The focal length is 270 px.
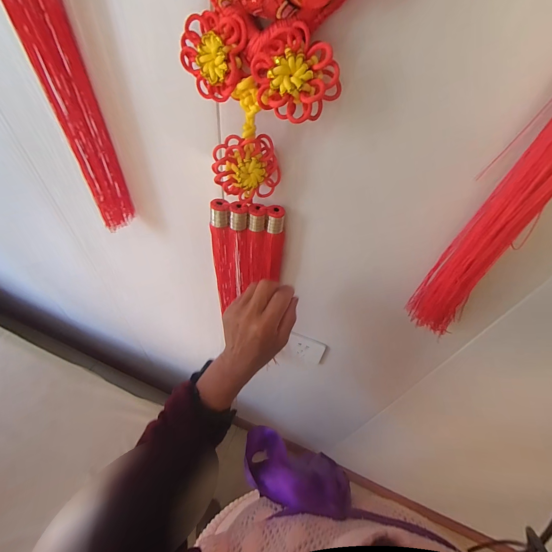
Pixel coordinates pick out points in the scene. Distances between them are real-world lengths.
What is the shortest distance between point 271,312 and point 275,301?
14mm

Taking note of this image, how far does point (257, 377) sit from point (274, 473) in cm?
59.2

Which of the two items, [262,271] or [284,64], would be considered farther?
[262,271]

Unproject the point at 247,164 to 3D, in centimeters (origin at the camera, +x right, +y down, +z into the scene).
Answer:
(-3.0, -11.7, 28.5)

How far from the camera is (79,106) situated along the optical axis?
33.9 centimetres

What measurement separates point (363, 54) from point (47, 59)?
0.33 m

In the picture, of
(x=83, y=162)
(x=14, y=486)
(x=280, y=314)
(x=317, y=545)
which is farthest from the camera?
(x=14, y=486)

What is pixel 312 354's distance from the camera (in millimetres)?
592

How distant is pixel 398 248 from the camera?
1.118ft

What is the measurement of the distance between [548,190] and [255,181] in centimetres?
25.8

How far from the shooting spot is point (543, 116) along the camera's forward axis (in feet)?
0.69

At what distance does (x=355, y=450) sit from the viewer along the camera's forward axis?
2.701ft

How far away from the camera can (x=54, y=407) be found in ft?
2.57

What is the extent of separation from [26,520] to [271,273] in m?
0.95

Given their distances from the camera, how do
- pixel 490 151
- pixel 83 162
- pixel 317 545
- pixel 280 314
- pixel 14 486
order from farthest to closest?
pixel 14 486
pixel 83 162
pixel 280 314
pixel 490 151
pixel 317 545

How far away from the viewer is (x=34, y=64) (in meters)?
0.29

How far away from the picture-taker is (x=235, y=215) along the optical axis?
34.1cm

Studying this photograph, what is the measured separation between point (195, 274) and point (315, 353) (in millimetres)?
480

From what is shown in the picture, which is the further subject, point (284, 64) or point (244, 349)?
point (244, 349)

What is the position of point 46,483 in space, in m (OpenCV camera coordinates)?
(-0.626, 0.565, 0.742)

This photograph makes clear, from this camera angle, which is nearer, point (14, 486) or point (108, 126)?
point (108, 126)

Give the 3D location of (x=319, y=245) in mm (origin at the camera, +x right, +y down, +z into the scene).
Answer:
(60, -42, 378)

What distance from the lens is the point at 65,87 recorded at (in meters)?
0.32
